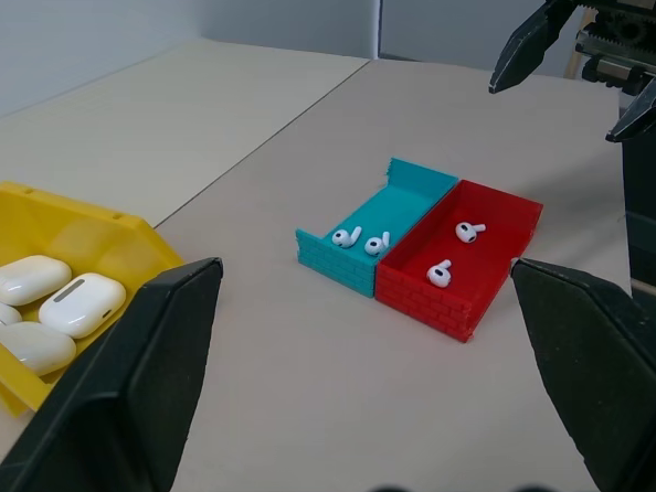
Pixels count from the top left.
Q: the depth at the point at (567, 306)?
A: Maybe 8.2 centimeters.
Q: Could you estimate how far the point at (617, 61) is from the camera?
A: Roughly 23.2 centimeters.
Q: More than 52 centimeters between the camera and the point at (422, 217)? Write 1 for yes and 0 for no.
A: 0
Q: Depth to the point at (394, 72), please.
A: Estimated at 72.0 centimeters.
